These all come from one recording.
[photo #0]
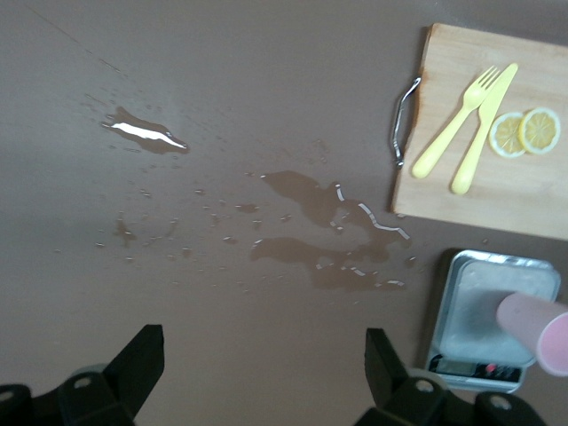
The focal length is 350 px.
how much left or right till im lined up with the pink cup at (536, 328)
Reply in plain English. Approximately 29.3 centimeters to the right.
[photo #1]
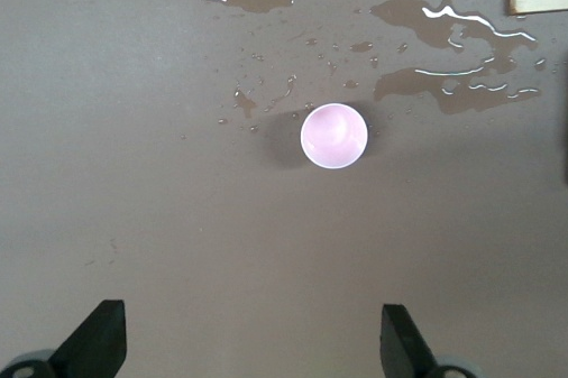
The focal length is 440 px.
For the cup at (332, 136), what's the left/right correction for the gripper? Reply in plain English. Close to 7.7 centimeters to the right.
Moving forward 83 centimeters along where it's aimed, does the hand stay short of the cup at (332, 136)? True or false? False.
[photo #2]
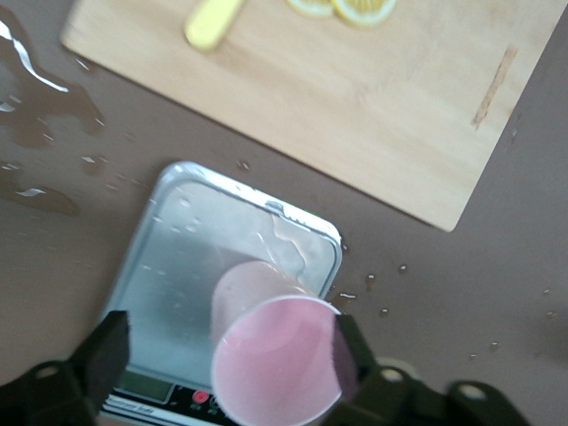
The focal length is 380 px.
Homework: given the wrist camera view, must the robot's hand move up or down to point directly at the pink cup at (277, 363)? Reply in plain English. The gripper should go down.
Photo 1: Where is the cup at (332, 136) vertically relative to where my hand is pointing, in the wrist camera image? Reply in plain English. Roughly 6.2 centimeters up.
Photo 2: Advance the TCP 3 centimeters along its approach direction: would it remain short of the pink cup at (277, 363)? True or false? True.
